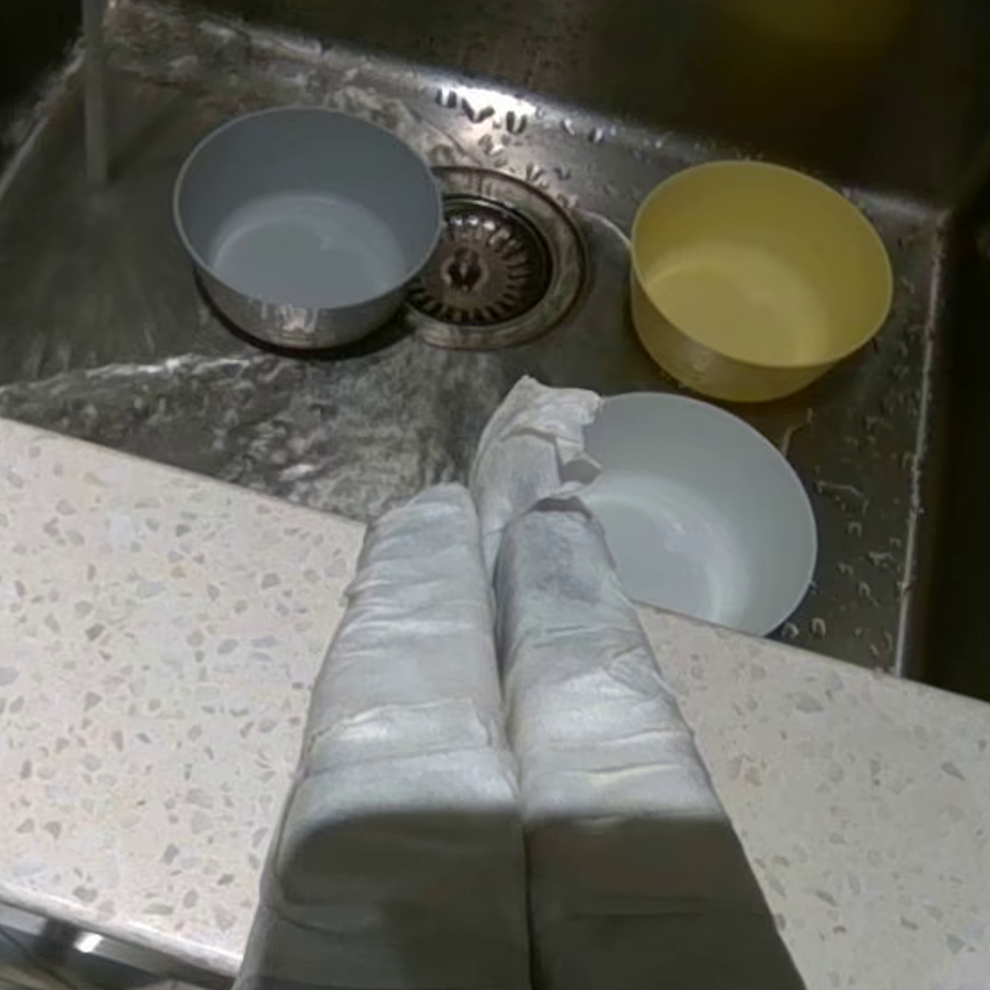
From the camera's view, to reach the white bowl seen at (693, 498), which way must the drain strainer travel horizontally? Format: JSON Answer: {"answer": "right"}
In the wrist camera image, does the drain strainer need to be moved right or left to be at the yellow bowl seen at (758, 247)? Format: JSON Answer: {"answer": "right"}
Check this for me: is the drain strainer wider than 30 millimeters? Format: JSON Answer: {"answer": true}
